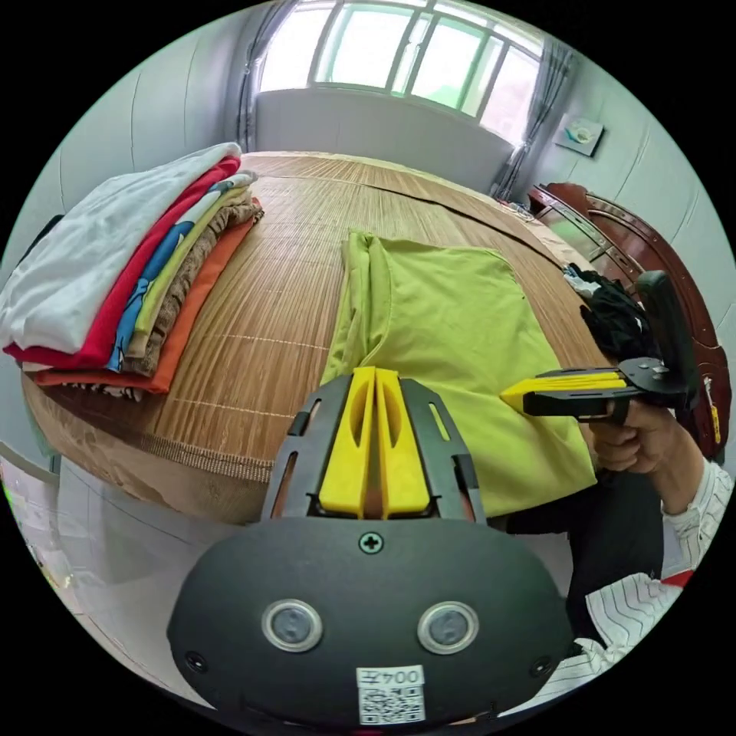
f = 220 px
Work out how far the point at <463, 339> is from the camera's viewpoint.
289mm.
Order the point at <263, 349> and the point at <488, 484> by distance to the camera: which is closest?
The point at <488, 484>.
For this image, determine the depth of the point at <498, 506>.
182mm.
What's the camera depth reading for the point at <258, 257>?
321mm.
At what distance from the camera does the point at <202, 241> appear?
219mm.
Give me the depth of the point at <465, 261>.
418mm.
